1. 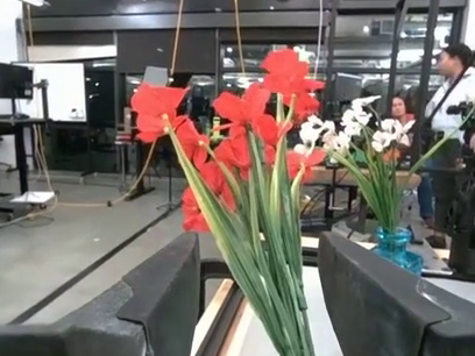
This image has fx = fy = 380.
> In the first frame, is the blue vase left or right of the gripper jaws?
right
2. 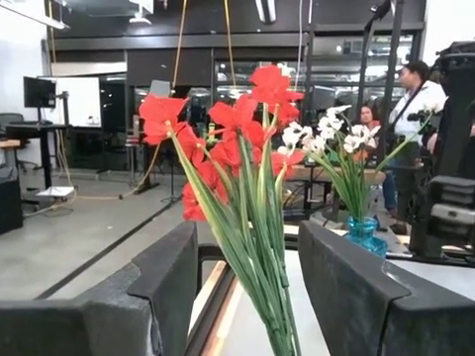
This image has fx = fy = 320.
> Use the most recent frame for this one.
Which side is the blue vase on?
right
